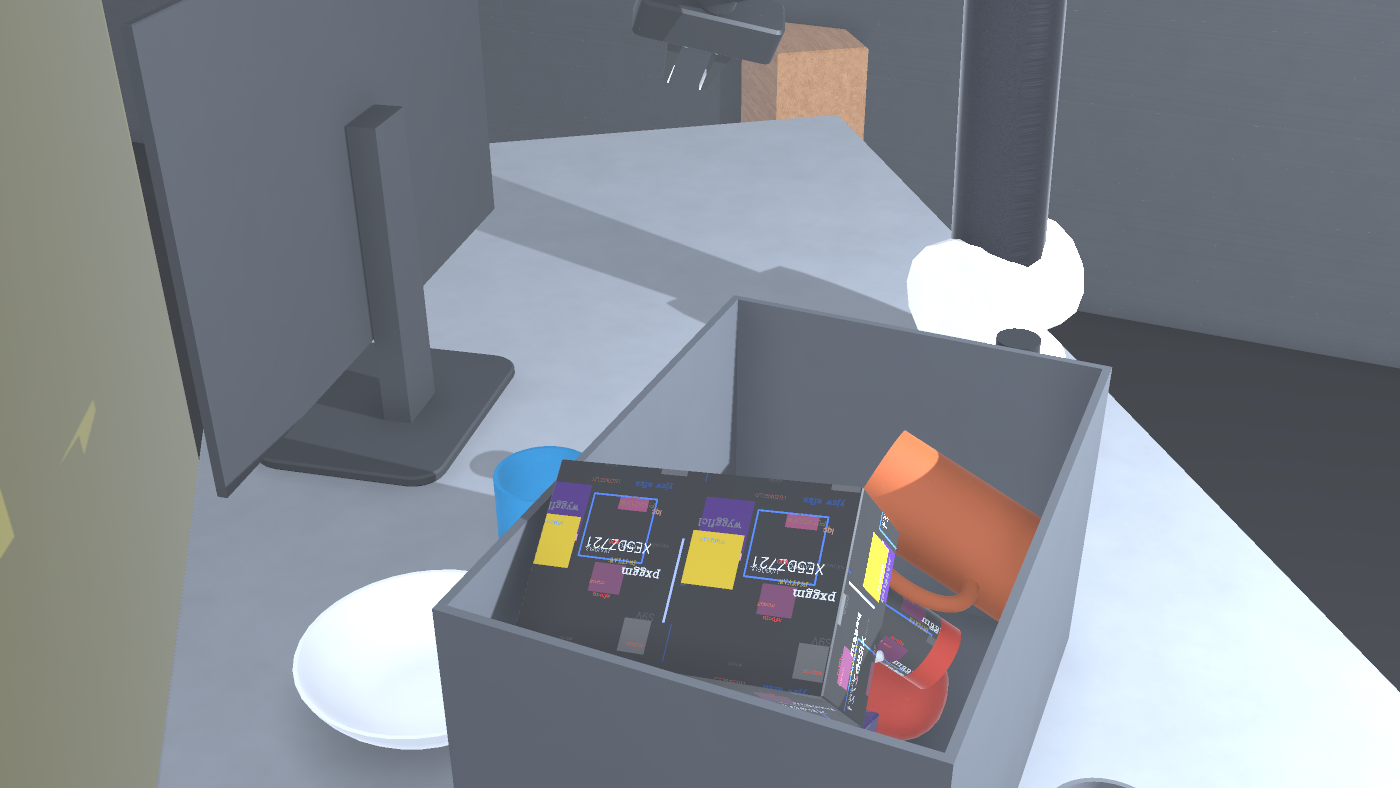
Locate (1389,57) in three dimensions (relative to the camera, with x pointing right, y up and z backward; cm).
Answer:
(135.2, 66.0, -279.2)

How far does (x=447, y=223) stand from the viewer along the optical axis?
135.2 cm

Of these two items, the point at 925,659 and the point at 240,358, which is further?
the point at 240,358

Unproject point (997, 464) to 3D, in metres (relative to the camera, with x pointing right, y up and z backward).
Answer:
(0.201, -0.048, -0.964)

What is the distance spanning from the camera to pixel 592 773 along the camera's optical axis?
0.70 m

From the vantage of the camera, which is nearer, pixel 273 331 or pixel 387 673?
pixel 387 673

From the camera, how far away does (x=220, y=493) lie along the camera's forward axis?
1011mm

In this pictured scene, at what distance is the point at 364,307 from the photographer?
1.20 m

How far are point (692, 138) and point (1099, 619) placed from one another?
1060mm

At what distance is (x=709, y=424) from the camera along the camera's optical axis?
986 mm

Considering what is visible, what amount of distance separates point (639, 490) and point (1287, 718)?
0.49 metres

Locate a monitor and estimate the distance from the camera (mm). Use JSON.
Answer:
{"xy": [319, 224], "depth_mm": 1101}

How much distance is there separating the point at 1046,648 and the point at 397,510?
0.54 m

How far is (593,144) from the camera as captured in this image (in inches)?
74.52

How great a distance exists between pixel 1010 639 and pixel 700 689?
0.16 metres

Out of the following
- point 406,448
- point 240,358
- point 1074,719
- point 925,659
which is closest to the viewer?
point 925,659

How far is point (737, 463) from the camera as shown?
1055mm

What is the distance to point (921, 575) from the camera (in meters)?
1.03
